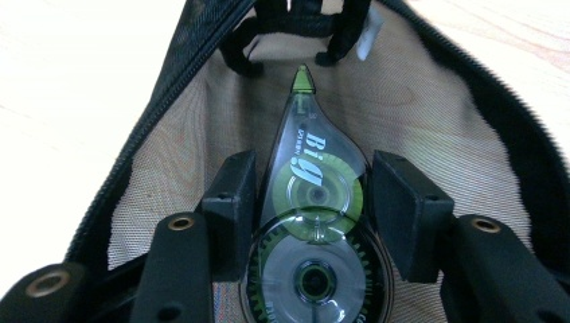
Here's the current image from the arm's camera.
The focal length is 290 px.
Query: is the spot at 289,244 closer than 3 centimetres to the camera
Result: no
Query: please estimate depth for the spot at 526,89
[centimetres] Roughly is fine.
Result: about 15 centimetres
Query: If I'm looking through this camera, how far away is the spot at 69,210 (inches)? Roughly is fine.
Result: about 6 inches
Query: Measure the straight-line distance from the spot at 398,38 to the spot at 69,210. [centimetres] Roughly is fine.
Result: about 19 centimetres
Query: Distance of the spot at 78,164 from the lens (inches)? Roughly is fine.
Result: about 6 inches
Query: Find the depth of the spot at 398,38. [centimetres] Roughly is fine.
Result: about 16 centimetres
